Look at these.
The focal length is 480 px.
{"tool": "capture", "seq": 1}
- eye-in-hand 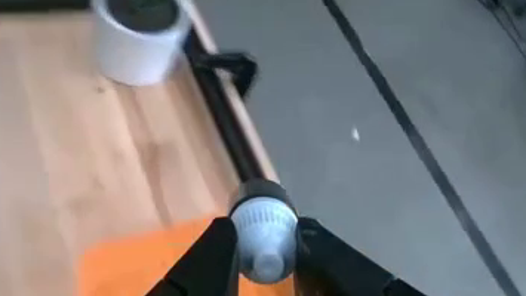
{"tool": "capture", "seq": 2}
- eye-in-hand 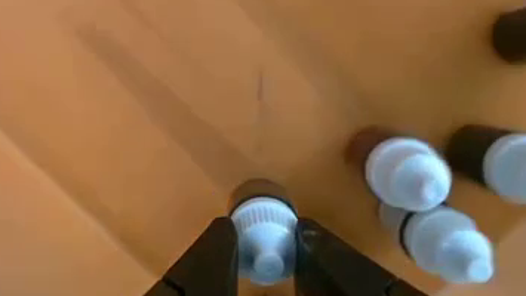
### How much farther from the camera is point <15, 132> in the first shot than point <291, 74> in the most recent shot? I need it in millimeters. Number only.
273

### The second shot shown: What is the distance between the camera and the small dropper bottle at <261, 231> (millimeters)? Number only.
105

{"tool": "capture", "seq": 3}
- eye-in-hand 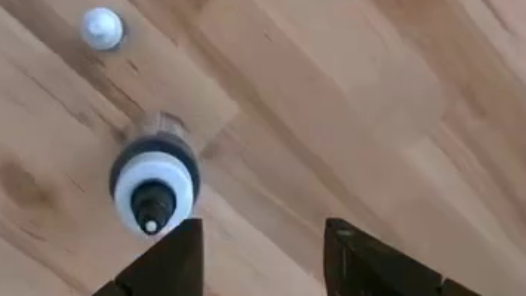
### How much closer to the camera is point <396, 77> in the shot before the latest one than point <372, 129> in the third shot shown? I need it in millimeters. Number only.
119

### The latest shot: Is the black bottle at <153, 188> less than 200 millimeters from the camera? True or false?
True

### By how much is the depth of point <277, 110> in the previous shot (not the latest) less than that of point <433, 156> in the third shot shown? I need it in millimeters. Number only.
130

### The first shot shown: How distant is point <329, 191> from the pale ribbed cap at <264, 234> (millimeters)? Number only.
1518

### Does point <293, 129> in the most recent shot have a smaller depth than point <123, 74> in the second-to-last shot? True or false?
False

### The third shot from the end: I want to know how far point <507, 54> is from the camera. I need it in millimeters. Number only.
2510

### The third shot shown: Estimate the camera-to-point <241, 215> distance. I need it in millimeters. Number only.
270

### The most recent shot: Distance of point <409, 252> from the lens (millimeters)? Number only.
294

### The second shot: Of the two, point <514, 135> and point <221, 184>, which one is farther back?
point <221, 184>

